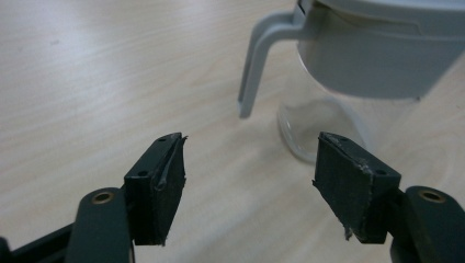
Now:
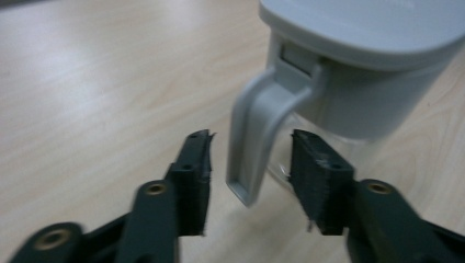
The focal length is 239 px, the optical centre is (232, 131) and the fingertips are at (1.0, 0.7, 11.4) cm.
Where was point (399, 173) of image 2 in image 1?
[430, 163]
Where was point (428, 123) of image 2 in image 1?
[457, 123]
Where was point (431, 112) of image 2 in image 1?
[460, 114]
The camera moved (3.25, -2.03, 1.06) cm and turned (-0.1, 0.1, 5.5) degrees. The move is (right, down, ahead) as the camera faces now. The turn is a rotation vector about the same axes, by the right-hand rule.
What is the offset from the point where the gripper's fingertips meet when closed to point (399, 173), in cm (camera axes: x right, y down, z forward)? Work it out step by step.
Match in image 1: (430, 163)
Lens distortion: small
Without the rotation = (430, 163) rotated by (0.1, -0.1, -5.5) degrees = (431, 143)
Disparity in x = 431 - 399 = 32 px
Pixels from centre = 431 - 232 = 199 px
Depth = (focal length * move right - pixels from centre * move ahead) / disparity = (239 * 3.25 - 199 * 1.06) / 32 = (776.75 - 210.94) / 32 = 565.81 / 32 = 17.7 cm
Right of the camera = (x - centre x) * depth / focal length = (399 - 232) * 17.7 / 239 = 12.4 cm
Down from the camera = (y - centre y) * depth / focal length = (173 - 131) * 17.7 / 239 = 3.1 cm
From the fingertips = (right, down, depth) - fingertips = (12.4, 3.1, 17.7) - (1.0, 0.7, 11.4) = (11.4, 2.4, 6.3) cm
If I closed now, would that point be between the fingertips? no
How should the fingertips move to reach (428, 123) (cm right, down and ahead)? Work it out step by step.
Match in image 1: (457, 123)
Lens distortion: small
Without the rotation = (457, 123) rotated by (0.1, -0.1, -5.5) degrees = (454, 101)
Disparity in x = 454 - 428 = 26 px
Pixels from centre = 454 - 232 = 222 px
Depth = (focal length * move right - pixels from centre * move ahead) / disparity = (239 * 3.25 - 222 * 1.06) / 26 = (776.75 - 235.32) / 26 = 541.43 / 26 = 20.8 cm
Right of the camera = (x - centre x) * depth / focal length = (428 - 232) * 20.8 / 239 = 17.1 cm
Down from the camera = (y - centre y) * depth / focal length = (123 - 131) * 20.8 / 239 = -0.7 cm
From the fingertips = (right, down, depth) - fingertips = (17.1, -0.7, 20.8) - (1.0, 0.7, 11.4) = (16.1, -1.4, 9.4) cm
If I closed now, would that point be between the fingertips? no
